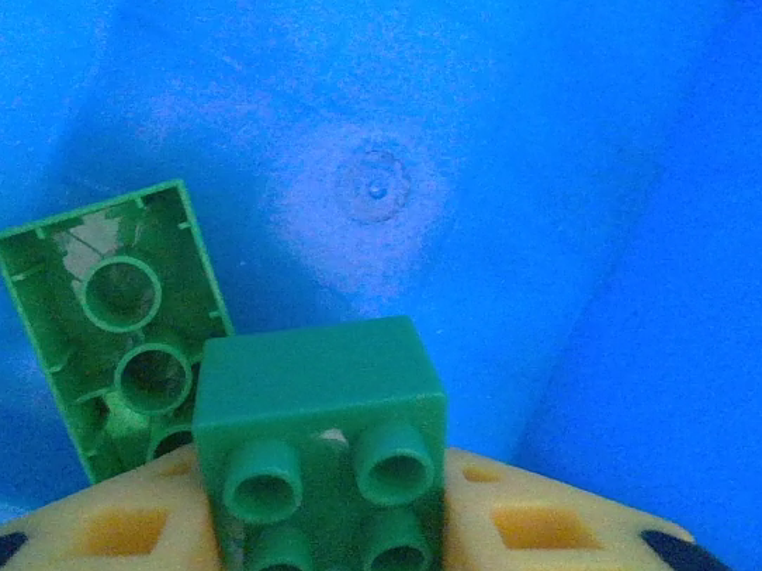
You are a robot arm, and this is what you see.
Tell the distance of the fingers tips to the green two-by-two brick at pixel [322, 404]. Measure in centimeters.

Distance is 3.1 centimeters.

